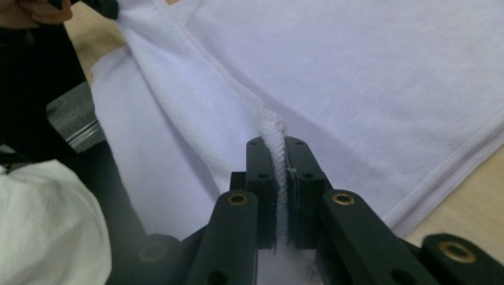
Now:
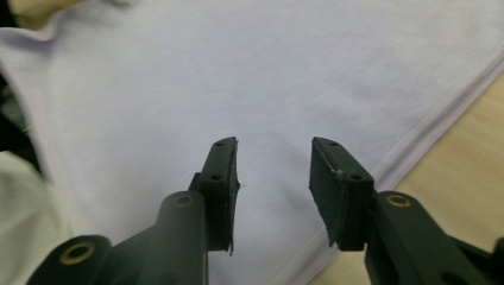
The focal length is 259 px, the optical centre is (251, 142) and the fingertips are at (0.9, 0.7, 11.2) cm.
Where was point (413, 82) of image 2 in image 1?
[456, 104]
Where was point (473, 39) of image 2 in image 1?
out of view
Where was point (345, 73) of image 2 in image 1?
[383, 94]
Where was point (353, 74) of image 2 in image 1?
[392, 95]
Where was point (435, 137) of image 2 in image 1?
[480, 159]
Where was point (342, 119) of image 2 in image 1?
[382, 137]
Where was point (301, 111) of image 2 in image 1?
[340, 129]
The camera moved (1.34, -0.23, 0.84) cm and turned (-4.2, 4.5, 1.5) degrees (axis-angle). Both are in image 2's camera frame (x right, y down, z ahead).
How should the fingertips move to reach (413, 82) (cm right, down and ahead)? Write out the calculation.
In image 1: (456, 104)
Lens distortion: small, but the parallax is too slight for a reliable depth
Depth ~ 17.8 cm
Right of the camera = (x - centre x) * depth / focal length = (413 - 251) * 17.8 / 259 = 11.1 cm
Down from the camera = (y - centre y) * depth / focal length = (82 - 142) * 17.8 / 259 = -4.1 cm
Offset = (right, down, depth) - fingertips = (11.1, -4.1, 17.8) - (0.9, 0.7, 11.2) = (10.2, -4.8, 6.6) cm
Is that point where the fingertips would close? no
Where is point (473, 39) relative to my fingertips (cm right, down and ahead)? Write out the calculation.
In image 1: out of view, so can't triangulate
Depth ~ 18.3 cm
Right of the camera = (x - centre x) * depth / focal length = (473 - 251) * 18.3 / 259 = 15.7 cm
Down from the camera = (y - centre y) * depth / focal length = (39 - 142) * 18.3 / 259 = -7.3 cm
Offset = (right, down, depth) - fingertips = (15.7, -7.3, 18.3) - (0.9, 0.7, 11.2) = (14.8, -8.0, 7.1) cm
Is that point where the fingertips would close? no
